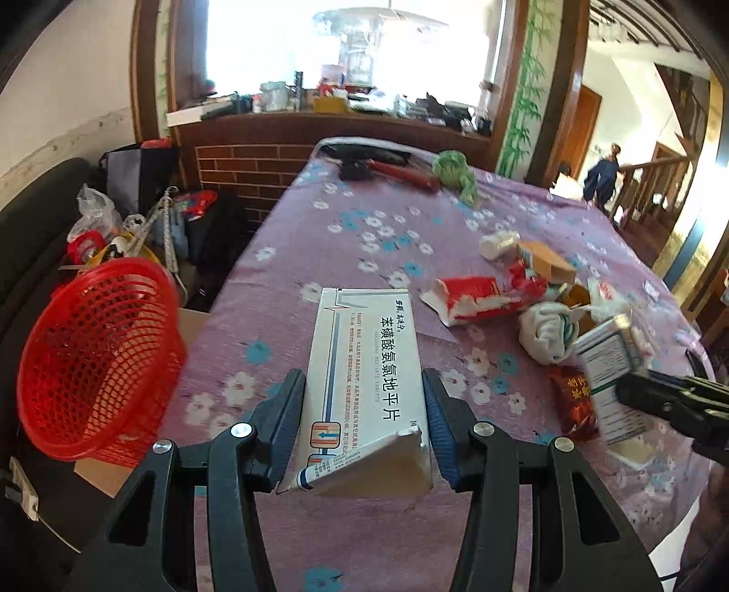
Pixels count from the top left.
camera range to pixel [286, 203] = 39.8 centimetres.
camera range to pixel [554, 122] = 69.5 centimetres.
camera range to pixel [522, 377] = 21.7 centimetres.
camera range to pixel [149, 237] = 69.8 centimetres.
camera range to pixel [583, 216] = 56.9 centimetres.
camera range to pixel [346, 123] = 73.9 centimetres.
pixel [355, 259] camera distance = 31.0 centimetres.
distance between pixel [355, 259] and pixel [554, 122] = 103.0 centimetres.
